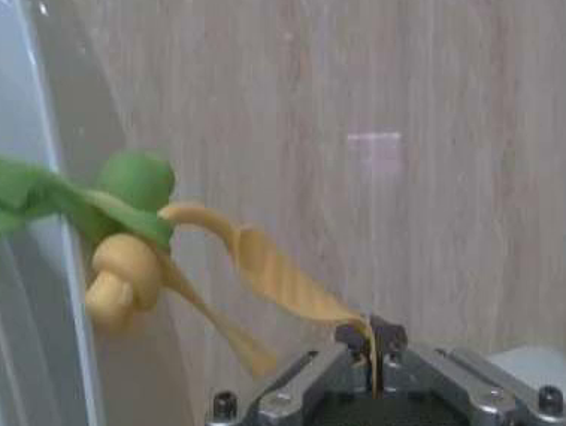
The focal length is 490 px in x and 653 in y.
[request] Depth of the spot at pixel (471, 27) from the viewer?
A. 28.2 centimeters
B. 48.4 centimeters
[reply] B
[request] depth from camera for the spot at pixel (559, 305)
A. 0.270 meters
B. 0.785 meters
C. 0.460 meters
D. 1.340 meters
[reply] C
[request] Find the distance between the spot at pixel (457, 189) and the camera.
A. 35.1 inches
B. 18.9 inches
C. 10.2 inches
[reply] B
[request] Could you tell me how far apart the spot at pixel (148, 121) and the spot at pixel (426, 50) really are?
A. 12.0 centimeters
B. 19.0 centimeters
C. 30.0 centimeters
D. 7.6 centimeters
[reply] C
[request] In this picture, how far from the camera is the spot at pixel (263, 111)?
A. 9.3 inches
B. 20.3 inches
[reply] B
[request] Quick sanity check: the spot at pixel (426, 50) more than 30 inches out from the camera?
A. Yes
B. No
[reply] B
